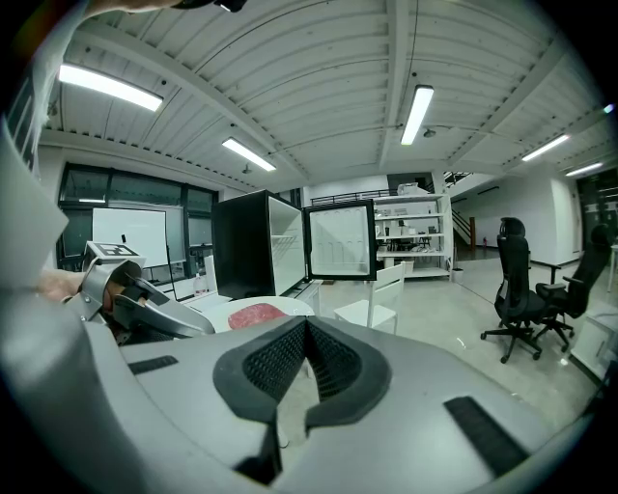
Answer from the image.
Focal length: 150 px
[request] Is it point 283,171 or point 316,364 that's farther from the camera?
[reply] point 283,171
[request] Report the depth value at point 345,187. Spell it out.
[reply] four hundred eight centimetres
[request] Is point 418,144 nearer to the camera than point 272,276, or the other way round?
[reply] point 272,276
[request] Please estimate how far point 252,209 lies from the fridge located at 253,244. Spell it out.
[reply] fourteen centimetres
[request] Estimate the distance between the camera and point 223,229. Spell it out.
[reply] sixty-three centimetres
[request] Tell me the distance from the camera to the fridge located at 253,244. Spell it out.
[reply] fifty-eight centimetres
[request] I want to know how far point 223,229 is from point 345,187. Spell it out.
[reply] four hundred thirteen centimetres
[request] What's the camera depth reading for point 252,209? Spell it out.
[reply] fifty-seven centimetres
